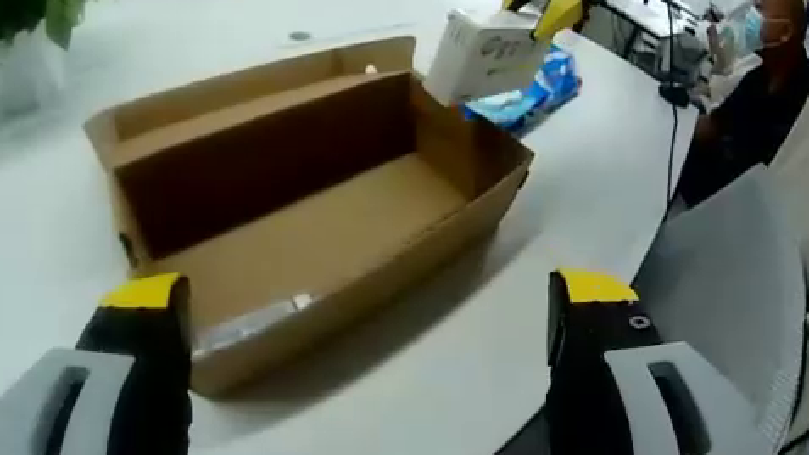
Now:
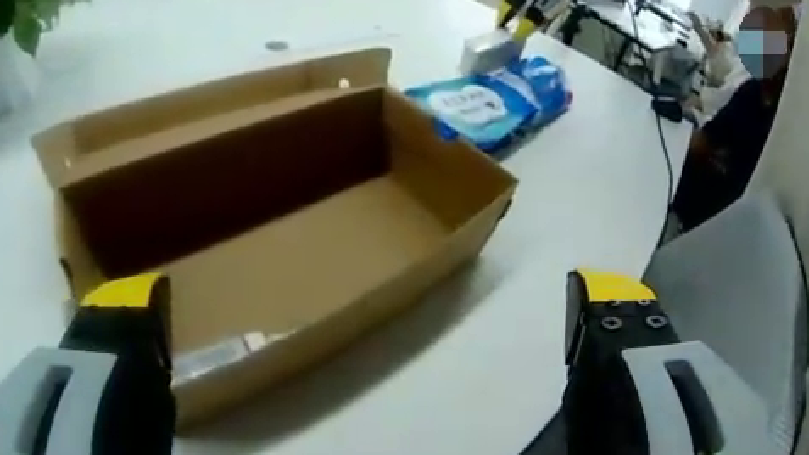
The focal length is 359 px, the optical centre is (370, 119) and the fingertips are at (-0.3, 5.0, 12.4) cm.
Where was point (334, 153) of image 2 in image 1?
[366, 133]
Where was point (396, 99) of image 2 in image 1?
[421, 83]
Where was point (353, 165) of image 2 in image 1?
[383, 144]
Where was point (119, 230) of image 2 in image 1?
[167, 209]
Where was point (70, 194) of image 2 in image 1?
[122, 174]
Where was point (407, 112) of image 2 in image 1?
[432, 95]
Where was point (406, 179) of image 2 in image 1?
[430, 156]
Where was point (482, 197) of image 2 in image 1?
[501, 171]
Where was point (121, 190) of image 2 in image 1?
[169, 171]
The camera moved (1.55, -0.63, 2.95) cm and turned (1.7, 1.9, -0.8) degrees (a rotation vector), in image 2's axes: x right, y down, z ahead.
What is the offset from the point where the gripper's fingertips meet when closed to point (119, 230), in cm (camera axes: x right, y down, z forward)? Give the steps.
In image 1: (167, 209)
Lens distortion: too large to triangulate
Depth ≈ 21.0 cm
Right of the camera ≈ -18.6 cm
Down from the camera ≈ 8.2 cm
From the fingertips = (right, down, depth) - fingertips = (-18.6, 8.2, 21.0) - (-0.3, 5.0, 12.4) = (-18.3, 3.2, 8.6) cm
Is that point where the fingertips would close? no
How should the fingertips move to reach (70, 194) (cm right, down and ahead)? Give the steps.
In image 1: (122, 174)
Lens distortion: too large to triangulate
Depth ≈ 17.6 cm
Right of the camera ≈ -20.3 cm
Down from the camera ≈ 5.1 cm
From the fingertips = (right, down, depth) - fingertips = (-20.3, 5.1, 17.6) - (-0.3, 5.0, 12.4) = (-20.0, 0.1, 5.2) cm
Is that point where the fingertips would close? no
